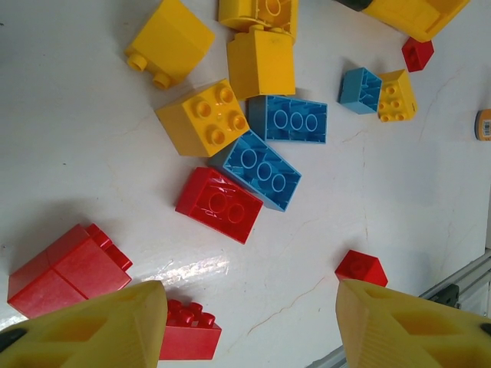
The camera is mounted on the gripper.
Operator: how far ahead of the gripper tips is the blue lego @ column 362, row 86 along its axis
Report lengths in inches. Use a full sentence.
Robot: The along-axis distance from the fingertips to the blue lego @ column 362, row 86 works out to 8.5 inches.
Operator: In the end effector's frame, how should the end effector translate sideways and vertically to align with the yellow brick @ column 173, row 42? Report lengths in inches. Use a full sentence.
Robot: In the gripper's frame, pointing the fingers straight at the yellow brick @ column 173, row 42 calls for a shift of 1.6 inches left and 2.8 inches up.
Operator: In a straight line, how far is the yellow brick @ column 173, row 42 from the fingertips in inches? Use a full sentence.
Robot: From the end effector fingertips to the yellow brick @ column 173, row 42 it is 5.1 inches.
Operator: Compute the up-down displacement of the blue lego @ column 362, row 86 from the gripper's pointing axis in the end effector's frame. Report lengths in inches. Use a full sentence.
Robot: In the wrist view, the vertical jog that puts the tool tip in line with the blue lego @ column 362, row 86 is 1.3 inches up.
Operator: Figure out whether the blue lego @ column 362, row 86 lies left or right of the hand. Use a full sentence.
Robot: For alignment with the blue lego @ column 362, row 86, the direction of travel is right.
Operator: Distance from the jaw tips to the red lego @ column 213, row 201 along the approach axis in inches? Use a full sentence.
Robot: Ignoring sideways offset, the red lego @ column 213, row 201 is ahead of the fingertips along the gripper's pointing direction by 3.7 inches.
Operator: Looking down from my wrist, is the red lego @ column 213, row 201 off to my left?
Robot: yep
